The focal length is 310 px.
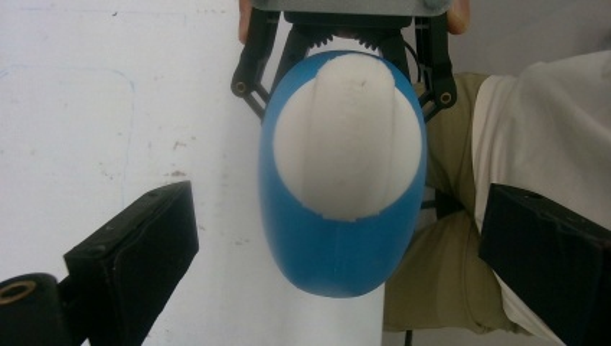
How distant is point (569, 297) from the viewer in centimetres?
6.6

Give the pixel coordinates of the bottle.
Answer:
[339,260]

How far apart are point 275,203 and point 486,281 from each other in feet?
1.47

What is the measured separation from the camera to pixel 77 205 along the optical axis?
0.35 metres

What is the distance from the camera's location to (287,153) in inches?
3.13

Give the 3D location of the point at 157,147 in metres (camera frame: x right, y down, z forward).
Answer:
(-0.167, -0.029, 0.355)

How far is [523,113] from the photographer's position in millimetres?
398

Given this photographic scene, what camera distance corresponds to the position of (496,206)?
0.289 ft

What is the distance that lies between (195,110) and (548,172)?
16.27 inches

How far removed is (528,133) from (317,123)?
1.375 feet

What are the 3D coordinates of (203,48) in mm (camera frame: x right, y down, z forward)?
(-118, -146, 365)

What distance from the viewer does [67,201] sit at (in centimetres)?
35.3

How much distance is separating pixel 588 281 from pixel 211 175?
1.086ft

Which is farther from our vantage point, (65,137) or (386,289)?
(386,289)

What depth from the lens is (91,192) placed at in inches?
13.90

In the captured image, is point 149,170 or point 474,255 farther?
point 474,255

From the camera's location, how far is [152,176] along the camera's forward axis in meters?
0.35

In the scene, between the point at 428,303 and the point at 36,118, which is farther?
the point at 428,303
